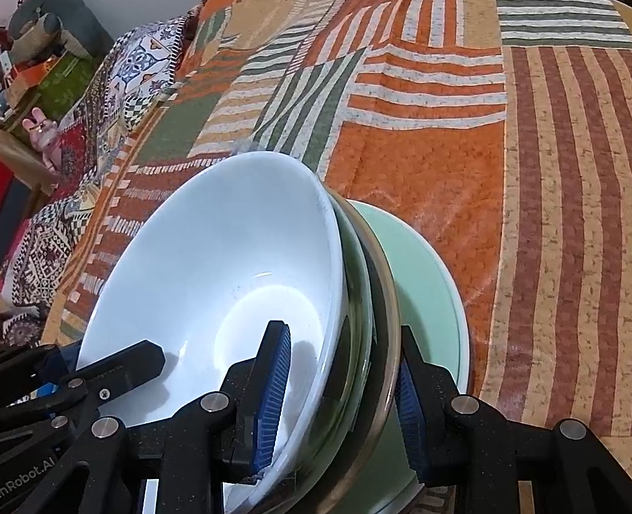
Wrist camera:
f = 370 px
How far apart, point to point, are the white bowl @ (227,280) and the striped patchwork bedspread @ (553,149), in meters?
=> I get 0.191 meters.
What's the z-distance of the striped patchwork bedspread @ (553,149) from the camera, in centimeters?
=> Close to 17.3 centimeters.
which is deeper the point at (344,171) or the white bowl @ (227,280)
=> I think the point at (344,171).
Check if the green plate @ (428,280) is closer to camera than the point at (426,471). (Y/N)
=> N
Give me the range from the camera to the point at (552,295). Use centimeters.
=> That's 14.6 centimeters.
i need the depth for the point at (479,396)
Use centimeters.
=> Estimated at 14.0 centimeters.
